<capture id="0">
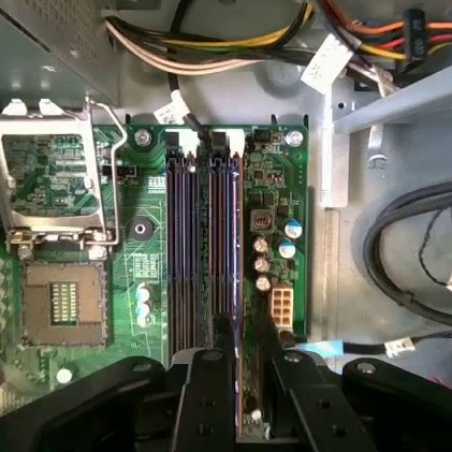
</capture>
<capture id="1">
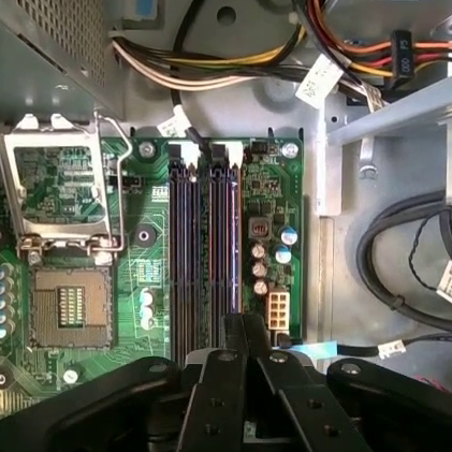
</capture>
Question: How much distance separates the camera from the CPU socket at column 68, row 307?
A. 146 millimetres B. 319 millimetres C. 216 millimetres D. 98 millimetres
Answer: C

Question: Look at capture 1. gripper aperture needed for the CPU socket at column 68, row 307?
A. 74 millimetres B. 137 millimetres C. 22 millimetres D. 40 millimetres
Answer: D

